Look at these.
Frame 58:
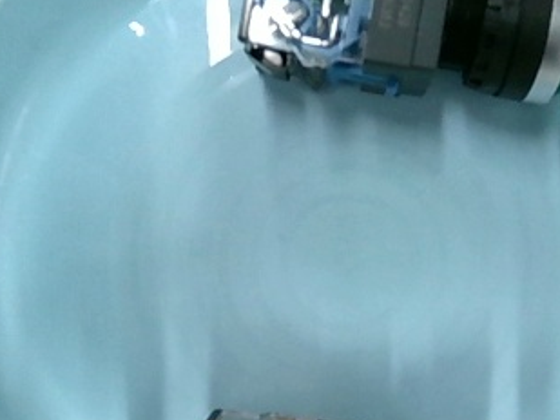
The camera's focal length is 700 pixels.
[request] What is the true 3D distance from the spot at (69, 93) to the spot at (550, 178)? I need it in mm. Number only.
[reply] 113
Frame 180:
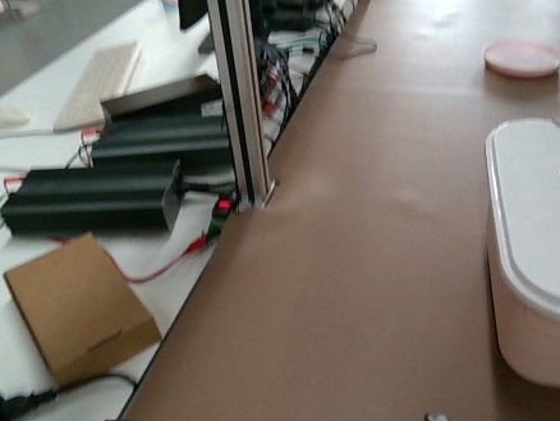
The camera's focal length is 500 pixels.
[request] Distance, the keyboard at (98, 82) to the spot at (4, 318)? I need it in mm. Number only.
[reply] 723
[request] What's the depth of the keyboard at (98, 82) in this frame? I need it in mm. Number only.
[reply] 1210
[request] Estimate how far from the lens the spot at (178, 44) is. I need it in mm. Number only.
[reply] 1423
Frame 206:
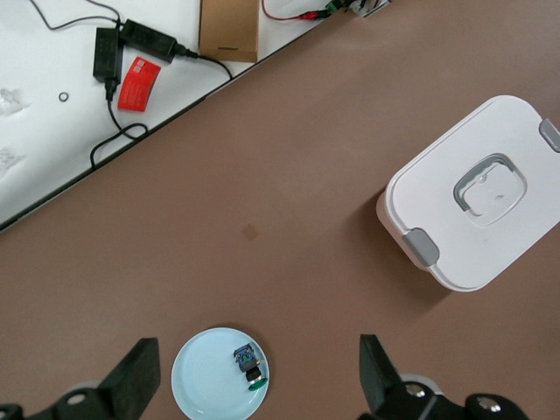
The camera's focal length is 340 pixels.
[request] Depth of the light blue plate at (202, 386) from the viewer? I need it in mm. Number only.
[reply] 653
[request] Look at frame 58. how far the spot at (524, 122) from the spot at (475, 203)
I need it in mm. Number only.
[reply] 23
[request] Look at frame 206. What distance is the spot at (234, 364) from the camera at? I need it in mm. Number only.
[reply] 660
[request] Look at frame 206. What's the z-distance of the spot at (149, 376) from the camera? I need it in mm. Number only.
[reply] 138
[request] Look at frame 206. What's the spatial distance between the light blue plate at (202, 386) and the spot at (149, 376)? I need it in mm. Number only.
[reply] 589
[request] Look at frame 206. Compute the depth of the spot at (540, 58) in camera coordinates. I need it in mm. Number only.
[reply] 758
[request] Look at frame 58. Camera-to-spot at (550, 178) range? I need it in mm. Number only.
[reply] 162
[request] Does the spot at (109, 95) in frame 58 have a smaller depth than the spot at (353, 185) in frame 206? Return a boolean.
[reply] true
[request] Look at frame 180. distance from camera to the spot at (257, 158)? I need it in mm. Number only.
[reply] 736
